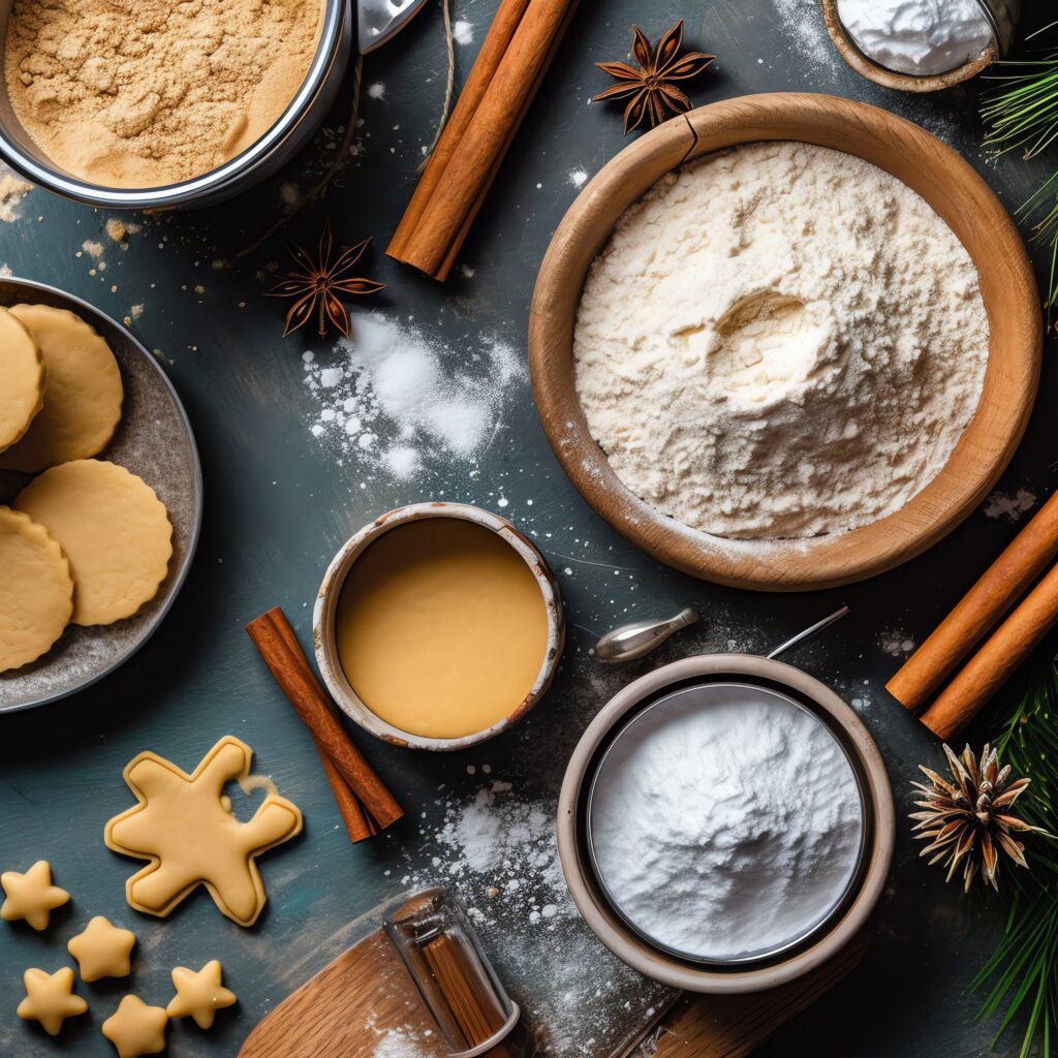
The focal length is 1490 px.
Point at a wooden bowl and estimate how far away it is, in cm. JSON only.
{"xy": [939, 194], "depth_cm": 53.4}
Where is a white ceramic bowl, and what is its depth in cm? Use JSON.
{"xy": [818, 939], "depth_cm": 52.9}
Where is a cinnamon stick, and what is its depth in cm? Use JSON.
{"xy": [318, 714], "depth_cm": 57.2}
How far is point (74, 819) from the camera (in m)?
0.59
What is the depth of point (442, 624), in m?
0.56
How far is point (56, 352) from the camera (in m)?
0.56
